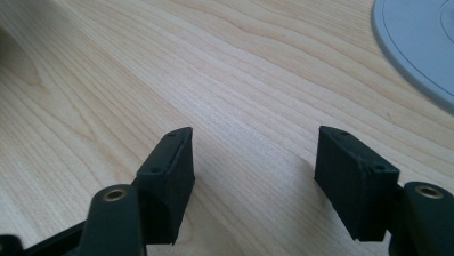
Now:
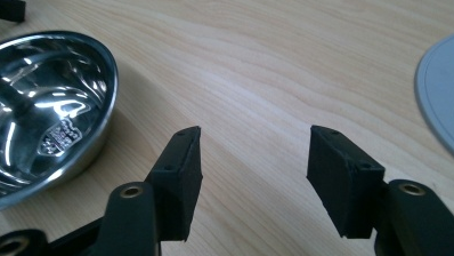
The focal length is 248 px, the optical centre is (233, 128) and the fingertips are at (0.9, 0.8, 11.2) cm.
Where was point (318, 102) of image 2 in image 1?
[258, 28]
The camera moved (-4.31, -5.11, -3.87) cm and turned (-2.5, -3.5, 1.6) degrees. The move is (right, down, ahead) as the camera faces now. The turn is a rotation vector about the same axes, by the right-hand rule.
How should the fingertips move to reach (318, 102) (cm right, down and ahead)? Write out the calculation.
In image 1: (258, 28)
Lens distortion: small
With the camera's turn undone = (258, 28) rotated by (2.5, 3.5, -1.6) degrees = (271, 13)
Disparity in y = 13 - 102 = -89 px
Pixels from centre = 13 - 128 = -115 px
Depth = (focal length × move down - pixels from centre × move ahead) / disparity = (248 × (-5.11) - (-115) × (-3.87)) / (-89) = (-1267.28 - 445.05) / (-89) = -1712.33 / (-89) = 19.2 cm
Right of the camera = (x - centre x) × depth / focal length = (318 - 233) × 19.2 / 248 = 6.6 cm
Down from the camera = (y - centre y) × depth / focal length = (102 - 128) × 19.2 / 248 = -2.0 cm
From the fingertips = (right, down, depth) - fingertips = (6.6, -2.0, 19.2) - (0.9, 0.8, 11.2) = (5.7, -2.8, 8.0) cm
Between the fingers? no
